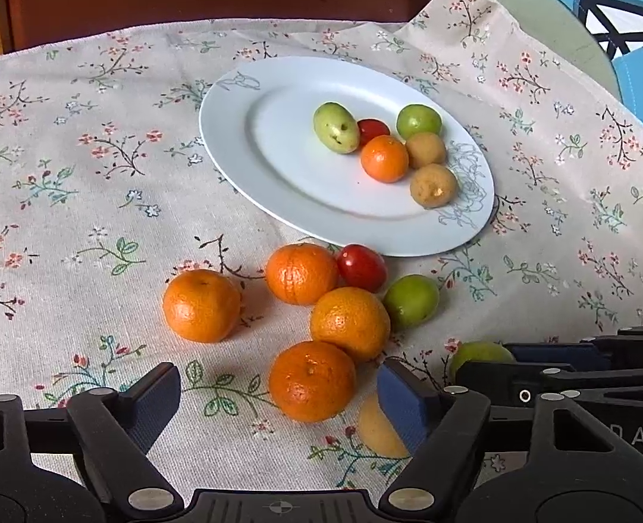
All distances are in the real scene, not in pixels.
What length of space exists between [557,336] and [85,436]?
252 millimetres

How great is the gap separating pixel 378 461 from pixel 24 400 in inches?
5.81

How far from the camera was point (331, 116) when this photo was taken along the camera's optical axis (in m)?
0.272

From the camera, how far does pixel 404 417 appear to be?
0.385 ft

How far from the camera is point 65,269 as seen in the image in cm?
18.9

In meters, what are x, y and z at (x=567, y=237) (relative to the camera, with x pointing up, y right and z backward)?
(0.018, 0.187, -0.300)

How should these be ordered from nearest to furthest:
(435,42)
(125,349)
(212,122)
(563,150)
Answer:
(125,349), (212,122), (563,150), (435,42)

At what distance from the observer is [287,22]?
0.393 m

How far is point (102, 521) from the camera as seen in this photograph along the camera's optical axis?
0.163ft

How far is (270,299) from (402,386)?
3.99 inches

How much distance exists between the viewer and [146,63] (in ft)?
1.014

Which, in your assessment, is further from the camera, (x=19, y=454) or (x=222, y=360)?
(x=222, y=360)

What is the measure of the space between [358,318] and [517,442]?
0.333 ft

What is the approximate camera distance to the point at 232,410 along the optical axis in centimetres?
17.2

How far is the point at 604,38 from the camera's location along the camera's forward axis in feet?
0.965

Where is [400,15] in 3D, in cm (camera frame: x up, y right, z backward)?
(27.5, 9.4, -44.0)

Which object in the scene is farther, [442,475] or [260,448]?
[260,448]

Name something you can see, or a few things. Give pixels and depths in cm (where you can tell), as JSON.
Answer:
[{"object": "blue cushion", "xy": [639, 30]}, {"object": "white plate", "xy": [234, 161], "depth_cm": 24.4}, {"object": "green fruit", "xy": [411, 301], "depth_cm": 20.9}, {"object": "tomato", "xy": [362, 267], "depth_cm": 20.8}, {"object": "brown fruit", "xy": [377, 432], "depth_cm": 16.4}]
